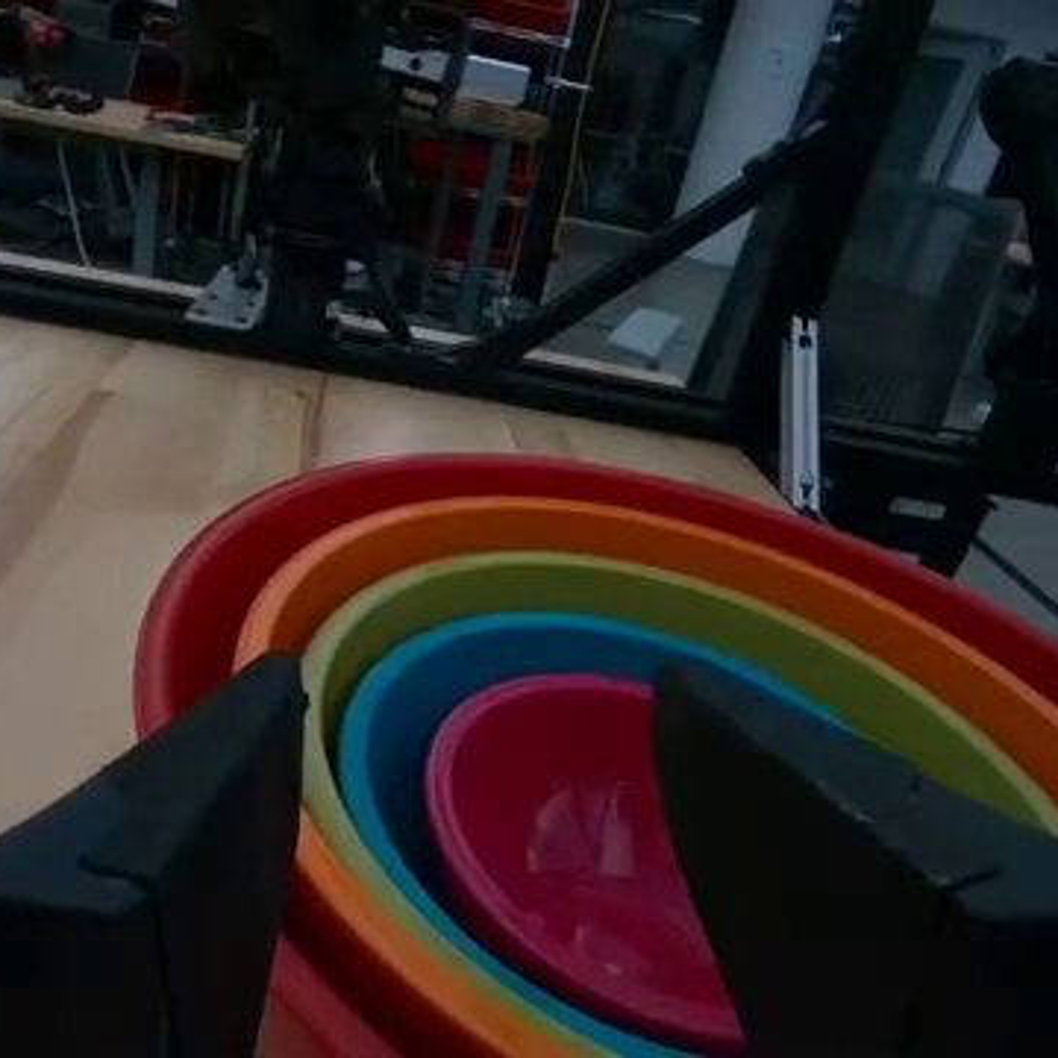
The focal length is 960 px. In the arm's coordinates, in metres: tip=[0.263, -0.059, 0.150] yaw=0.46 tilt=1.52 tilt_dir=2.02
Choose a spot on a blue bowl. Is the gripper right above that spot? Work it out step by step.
Blue bowl: pixel (480, 650)
Going straight down, the gripper lands at: (405, 1024)
Error right in the picture ~ 0.021 m
Error up in the picture ~ 0.127 m
Picture right, in the arm's axes = (cos(yaw), sin(yaw)) = (cos(0.46), sin(0.46)) = (0.896, 0.444)
Picture up, in the arm's axes = (-sin(yaw), cos(yaw)) = (-0.444, 0.896)
Move = error right * picture right + error up * picture up = 0.021 * (0.896, 0.444) + 0.127 * (-0.444, 0.896) = (-0.038, 0.123) m
Goal = tip + move = (0.263, -0.059) + (-0.038, 0.123) = (0.225, 0.064) m
Distance to move = sqrt((-0.038)**2 + 0.123**2) = 0.129 m
Lined up (within 0.02 m)? 0.129 >= 0.02, so no
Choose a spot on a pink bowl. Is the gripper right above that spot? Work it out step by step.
Pink bowl: pixel (559, 812)
Going straight down, the gripper lands at: (405, 1024)
Error right in the picture ~ 0.049 m
Error up in the picture ~ 0.105 m
Picture right, in the arm's axes = (cos(yaw), sin(yaw)) = (cos(0.46), sin(0.46)) = (0.896, 0.444)
Picture up, in the arm's axes = (-sin(yaw), cos(yaw)) = (-0.444, 0.896)
Move = error right * picture right + error up * picture up = 0.049 * (0.896, 0.444) + 0.105 * (-0.444, 0.896) = (-0.003, 0.116) m
Goal = tip + move = (0.263, -0.059) + (-0.003, 0.116) = (0.260, 0.057) m
Distance to move = sqrt((-0.003)**2 + 0.116**2) = 0.116 m
Lined up (within 0.02 m)? 0.116 >= 0.02, so no
